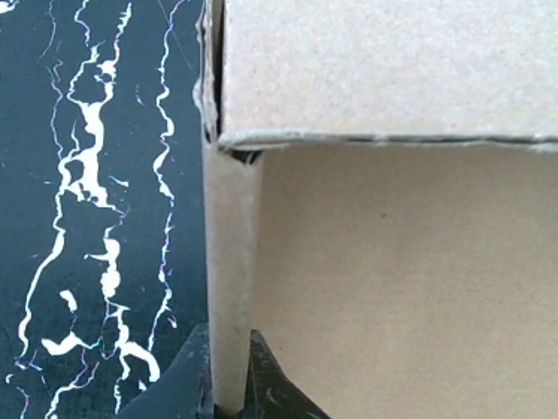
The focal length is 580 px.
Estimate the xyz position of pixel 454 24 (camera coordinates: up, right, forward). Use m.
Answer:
(0.027, 0.026, 0.091)

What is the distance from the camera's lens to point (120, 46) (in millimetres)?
321

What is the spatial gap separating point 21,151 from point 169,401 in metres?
0.231

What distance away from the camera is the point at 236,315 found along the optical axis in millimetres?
86

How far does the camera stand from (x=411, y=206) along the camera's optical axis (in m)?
0.160

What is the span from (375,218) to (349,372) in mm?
52

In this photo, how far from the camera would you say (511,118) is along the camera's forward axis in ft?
0.254

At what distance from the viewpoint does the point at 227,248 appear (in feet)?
0.262

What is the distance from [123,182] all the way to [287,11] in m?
0.203

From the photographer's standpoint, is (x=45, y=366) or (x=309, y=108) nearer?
(x=309, y=108)

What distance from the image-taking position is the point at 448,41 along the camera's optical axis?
8.8 cm

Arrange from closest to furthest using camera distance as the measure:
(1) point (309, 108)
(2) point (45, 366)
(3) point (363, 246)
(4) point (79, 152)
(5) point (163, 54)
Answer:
(1) point (309, 108) → (3) point (363, 246) → (2) point (45, 366) → (4) point (79, 152) → (5) point (163, 54)

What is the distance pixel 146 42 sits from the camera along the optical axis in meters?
0.322

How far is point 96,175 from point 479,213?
18.6 cm

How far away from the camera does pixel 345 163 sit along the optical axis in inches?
6.05

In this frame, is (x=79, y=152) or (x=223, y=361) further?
(x=79, y=152)

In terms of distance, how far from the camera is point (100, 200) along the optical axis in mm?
273

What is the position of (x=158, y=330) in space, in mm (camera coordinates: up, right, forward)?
(-52, -51, 243)

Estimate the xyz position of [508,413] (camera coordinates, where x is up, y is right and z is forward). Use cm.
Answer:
(-6.8, 7.6, 19.1)

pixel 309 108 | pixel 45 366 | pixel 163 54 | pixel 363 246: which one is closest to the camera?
pixel 309 108

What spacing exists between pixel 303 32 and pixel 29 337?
0.669 ft

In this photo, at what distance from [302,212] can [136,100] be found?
17.5cm

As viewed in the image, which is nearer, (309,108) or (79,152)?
(309,108)
